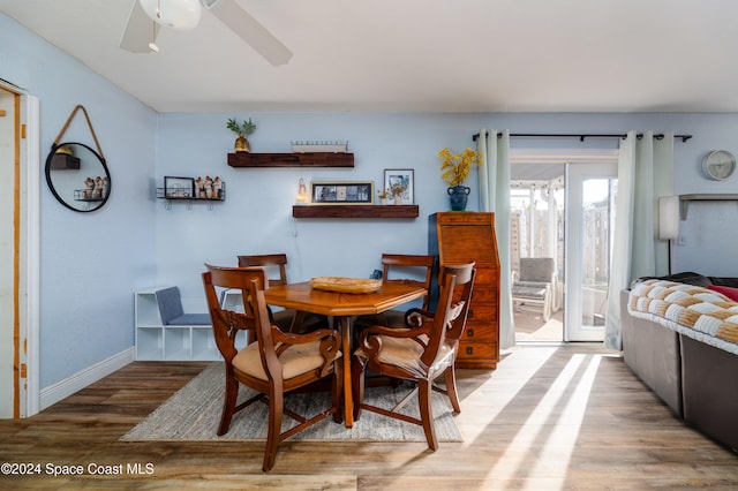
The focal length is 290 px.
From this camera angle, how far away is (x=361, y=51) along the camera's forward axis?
81.5 inches

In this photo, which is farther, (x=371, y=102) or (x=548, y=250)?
(x=548, y=250)

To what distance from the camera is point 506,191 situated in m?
2.95

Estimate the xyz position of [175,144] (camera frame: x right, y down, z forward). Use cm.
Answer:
(-201, -105, 303)

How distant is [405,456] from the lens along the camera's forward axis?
157cm

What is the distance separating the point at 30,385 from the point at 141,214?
1.54m

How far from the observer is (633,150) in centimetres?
292

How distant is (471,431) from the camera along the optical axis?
178 cm

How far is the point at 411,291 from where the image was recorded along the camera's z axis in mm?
2062

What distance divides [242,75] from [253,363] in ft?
7.30

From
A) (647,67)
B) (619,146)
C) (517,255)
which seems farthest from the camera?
(517,255)

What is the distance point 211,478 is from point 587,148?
13.4ft

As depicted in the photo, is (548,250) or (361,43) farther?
(548,250)

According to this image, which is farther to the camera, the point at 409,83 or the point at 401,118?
the point at 401,118

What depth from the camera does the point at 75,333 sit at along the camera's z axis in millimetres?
2225

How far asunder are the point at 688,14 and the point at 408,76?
5.57ft

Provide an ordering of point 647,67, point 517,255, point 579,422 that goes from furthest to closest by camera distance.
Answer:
point 517,255
point 647,67
point 579,422

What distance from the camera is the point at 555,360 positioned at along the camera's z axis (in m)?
2.79

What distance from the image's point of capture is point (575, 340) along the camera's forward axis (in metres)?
3.21

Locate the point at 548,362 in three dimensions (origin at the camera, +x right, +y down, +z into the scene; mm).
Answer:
(1687, 1101, 2738)

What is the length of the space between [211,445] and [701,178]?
16.1 feet

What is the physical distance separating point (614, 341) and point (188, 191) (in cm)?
453

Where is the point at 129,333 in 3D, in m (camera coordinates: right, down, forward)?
(-2.25, 0.83, 2.74)
